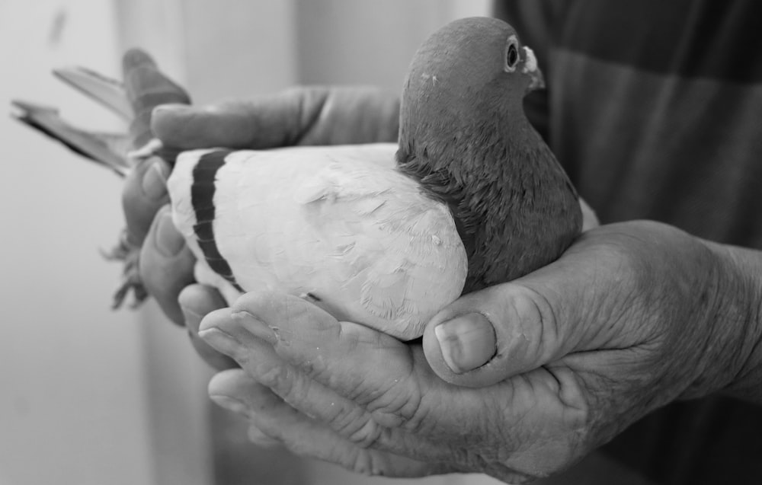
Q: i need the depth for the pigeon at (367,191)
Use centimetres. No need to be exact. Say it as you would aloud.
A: Fifty-one centimetres.
